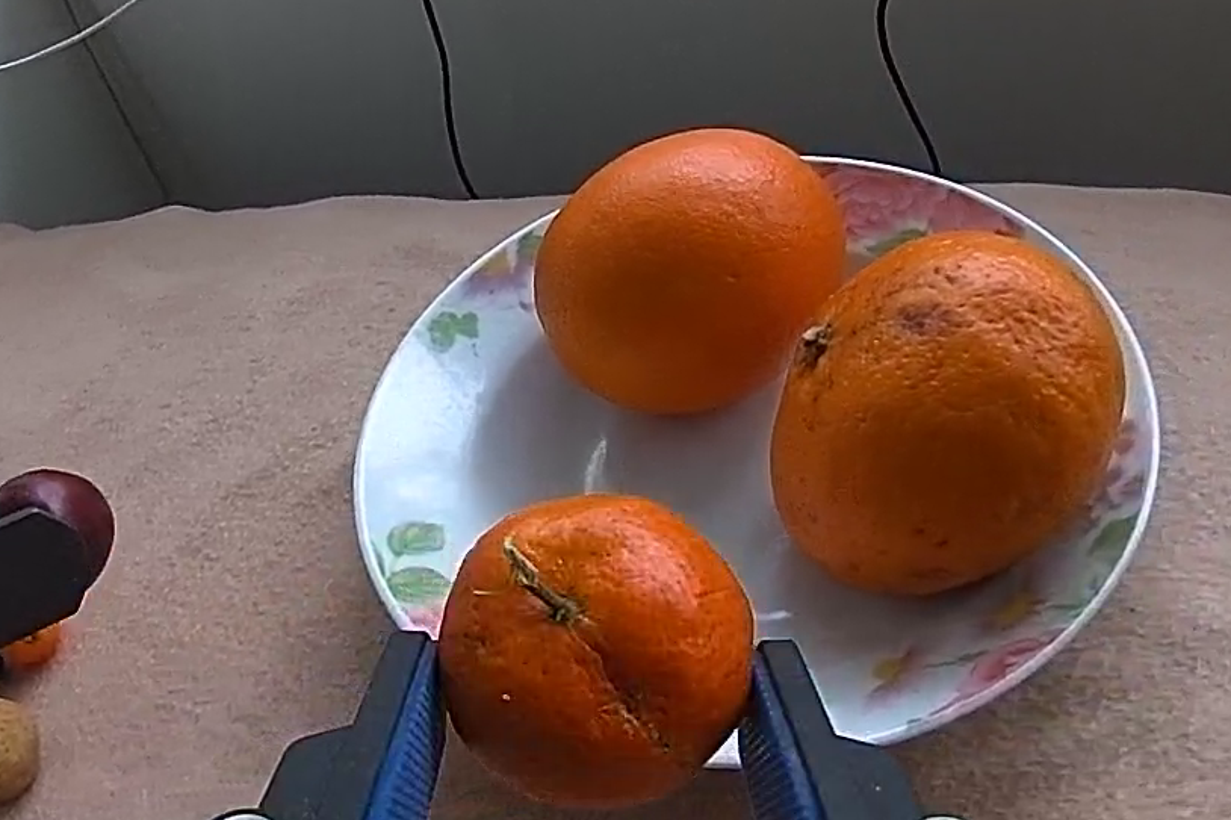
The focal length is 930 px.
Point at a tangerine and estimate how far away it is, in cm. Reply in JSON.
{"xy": [595, 648], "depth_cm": 10.3}
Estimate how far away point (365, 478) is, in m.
0.207
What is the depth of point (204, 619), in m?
0.231
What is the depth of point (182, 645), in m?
0.226
